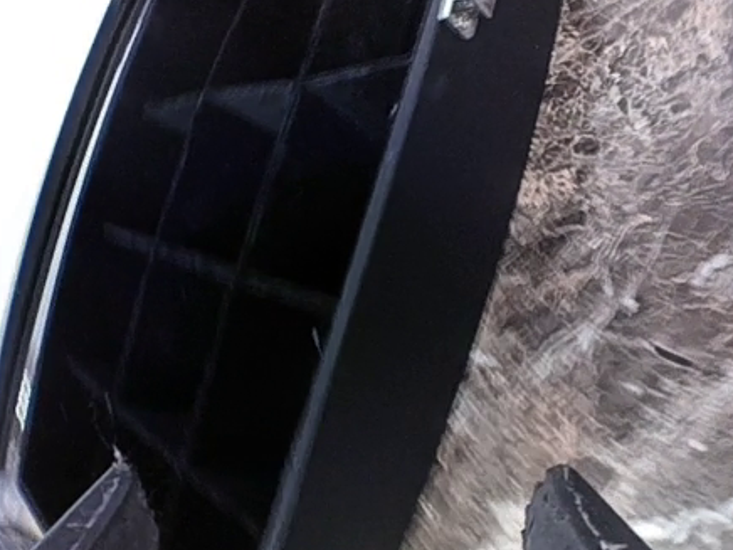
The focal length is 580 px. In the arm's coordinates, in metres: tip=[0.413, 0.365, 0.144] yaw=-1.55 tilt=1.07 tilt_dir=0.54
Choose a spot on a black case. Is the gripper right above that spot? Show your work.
Black case: at (281, 224)
Spot straight below the gripper: (606, 465)
Error right in the picture ≈ -0.105 m
Error up in the picture ≈ 0.097 m
Picture right, in the arm's axes = (cos(yaw), sin(yaw)) = (cos(-1.55), sin(-1.55)) = (0.021, -1.000)
Picture up, in the arm's axes = (-sin(yaw), cos(yaw)) = (1.000, 0.021)
Move = error right · picture right + error up · picture up = -0.105 · (0.021, -1.000) + 0.097 · (1.000, 0.021) = (0.095, 0.107) m
Target = tip + move = (0.413, 0.365) + (0.095, 0.107) = (0.508, 0.472) m
Length of the move = √(0.095² + 0.107²) = 0.143 m
Lined up (within 0.02 m)? 0.143 ≥ 0.02, so no
